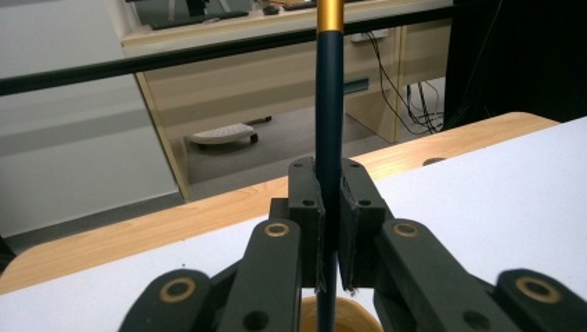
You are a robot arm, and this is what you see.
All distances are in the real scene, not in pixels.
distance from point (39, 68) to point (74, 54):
125mm
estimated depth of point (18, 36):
1001mm
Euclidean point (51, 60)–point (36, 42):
64mm
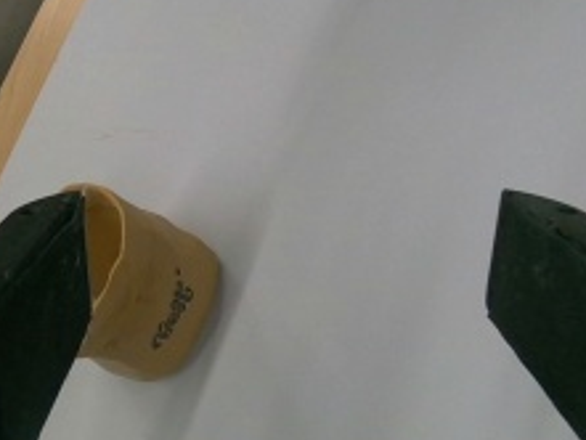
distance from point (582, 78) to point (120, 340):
228mm
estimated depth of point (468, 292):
247mm
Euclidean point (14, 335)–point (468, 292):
207mm
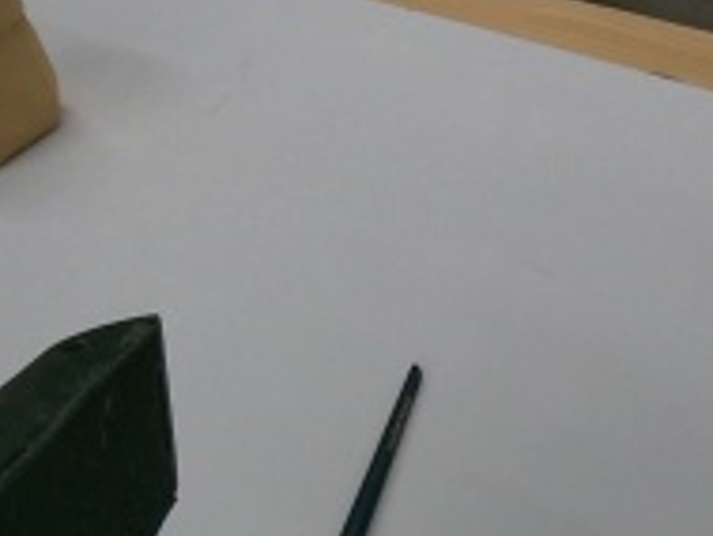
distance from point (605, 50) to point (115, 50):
282mm
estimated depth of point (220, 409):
291mm
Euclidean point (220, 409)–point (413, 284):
90mm
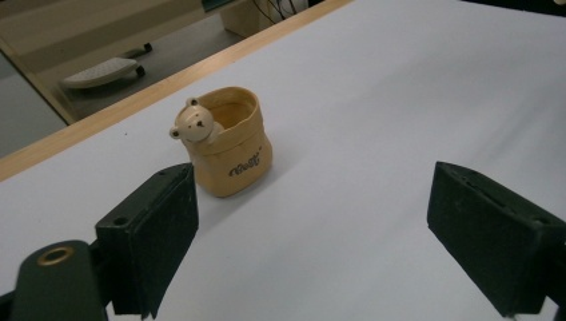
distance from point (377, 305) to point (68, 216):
312mm
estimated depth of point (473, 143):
292mm
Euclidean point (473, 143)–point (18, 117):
1527mm
